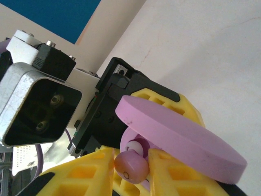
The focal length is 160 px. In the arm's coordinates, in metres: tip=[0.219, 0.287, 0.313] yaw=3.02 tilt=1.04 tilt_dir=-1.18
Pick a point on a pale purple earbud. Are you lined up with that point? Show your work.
Pale purple earbud: pixel (131, 165)
Where the gripper would land if lowered straight down: (131, 155)
Gap right in the picture ≈ 0.007 m
Gap up in the picture ≈ -0.005 m
Picture right, in the arm's axes = (cos(yaw), sin(yaw)) = (cos(3.02), sin(3.02)) = (-0.993, 0.121)
Picture up, in the arm's axes = (-sin(yaw), cos(yaw)) = (-0.121, -0.993)
Move = gap right × picture right + gap up × picture up = 0.007 × (-0.993, 0.121) + (-0.005) × (-0.121, -0.993) = (-0.006, 0.006) m
Target = tip + move = (0.219, 0.287) + (-0.006, 0.006) = (0.213, 0.293) m
Length of the move = √((-0.006)² + 0.006²) = 0.008 m
Lined up (within 0.02 m)? 0.008 < 0.02, so yes
